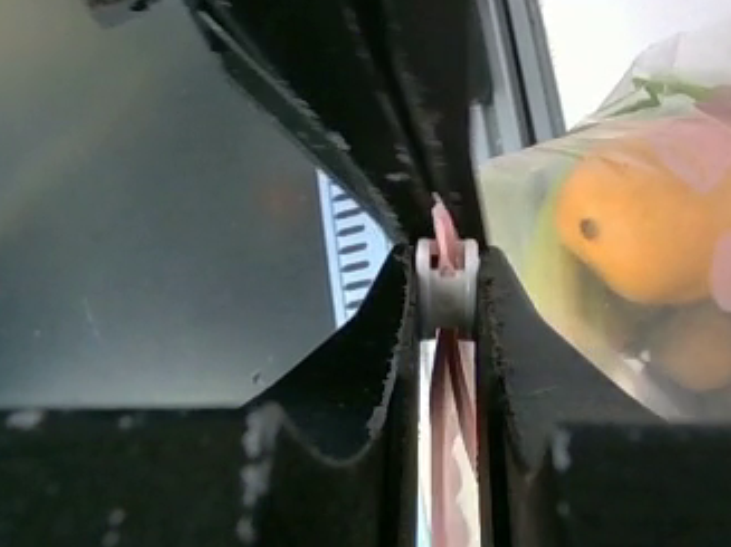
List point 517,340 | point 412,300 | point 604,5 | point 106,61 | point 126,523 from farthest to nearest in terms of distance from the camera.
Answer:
1. point 106,61
2. point 604,5
3. point 412,300
4. point 517,340
5. point 126,523

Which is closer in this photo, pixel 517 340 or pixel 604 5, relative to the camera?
pixel 517 340

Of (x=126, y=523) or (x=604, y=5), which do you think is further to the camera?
(x=604, y=5)

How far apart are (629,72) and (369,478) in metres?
0.443

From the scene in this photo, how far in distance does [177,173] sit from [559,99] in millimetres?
276

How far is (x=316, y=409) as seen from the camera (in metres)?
0.087

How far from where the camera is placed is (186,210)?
0.612 metres

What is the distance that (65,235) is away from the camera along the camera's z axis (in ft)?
2.183

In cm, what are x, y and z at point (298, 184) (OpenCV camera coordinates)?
(-4.2, -5.8, 56.9)

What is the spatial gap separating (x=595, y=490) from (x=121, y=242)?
2.042ft

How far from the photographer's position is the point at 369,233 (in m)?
0.540

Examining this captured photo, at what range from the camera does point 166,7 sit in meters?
0.649

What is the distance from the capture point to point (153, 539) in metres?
0.034

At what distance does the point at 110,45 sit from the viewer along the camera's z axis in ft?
2.204

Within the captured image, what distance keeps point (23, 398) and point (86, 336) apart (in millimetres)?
70

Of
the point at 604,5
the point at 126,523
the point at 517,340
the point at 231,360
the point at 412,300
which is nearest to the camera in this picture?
the point at 126,523

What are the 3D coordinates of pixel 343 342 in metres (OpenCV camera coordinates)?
(-0.002, 0.008, 0.108)

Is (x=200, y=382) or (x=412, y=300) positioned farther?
(x=200, y=382)

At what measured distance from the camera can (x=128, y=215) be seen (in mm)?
637

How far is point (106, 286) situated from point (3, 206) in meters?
0.132

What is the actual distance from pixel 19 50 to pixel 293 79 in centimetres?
65.6

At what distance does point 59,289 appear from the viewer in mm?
660

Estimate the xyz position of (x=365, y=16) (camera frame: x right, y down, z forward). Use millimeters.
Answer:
(0, -42, 141)
